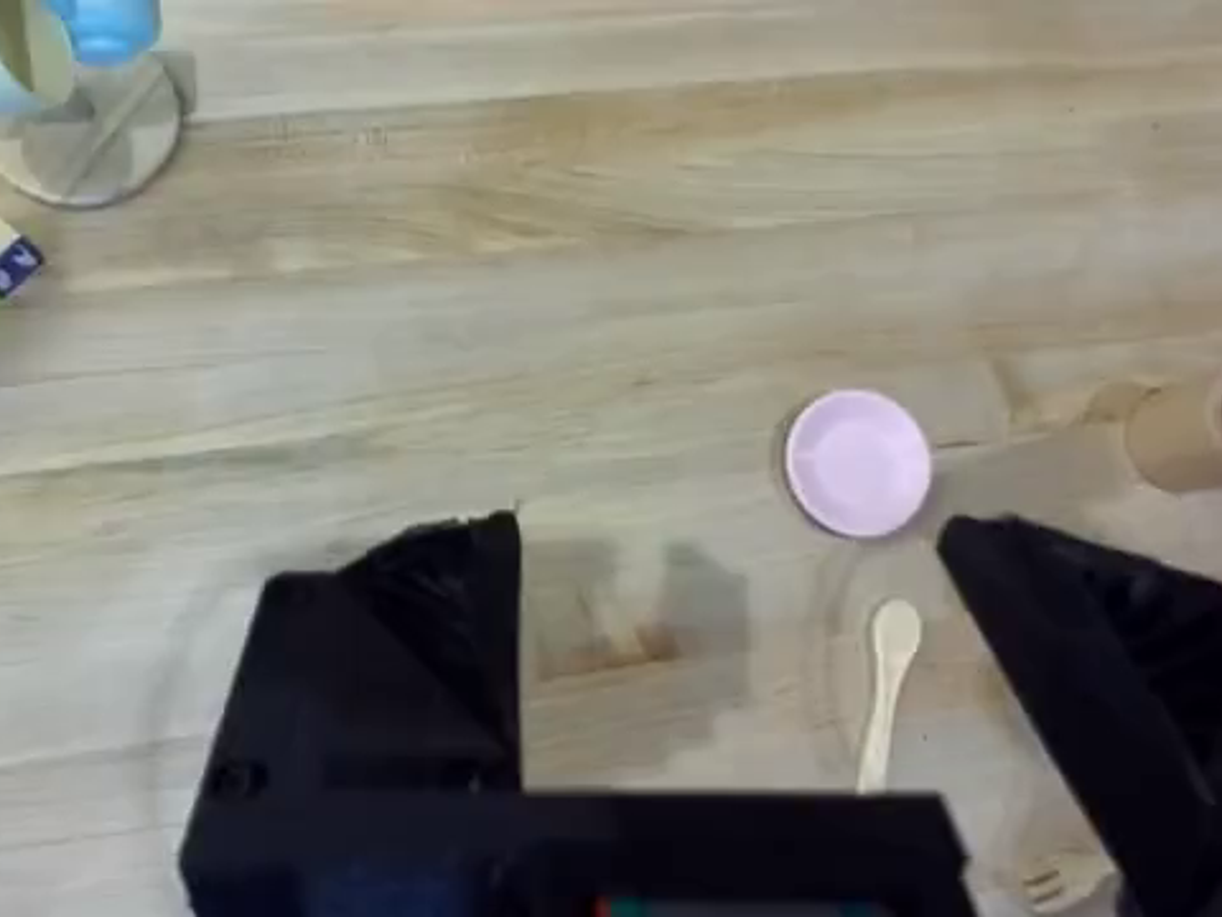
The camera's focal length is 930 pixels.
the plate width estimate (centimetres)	7
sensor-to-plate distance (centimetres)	40
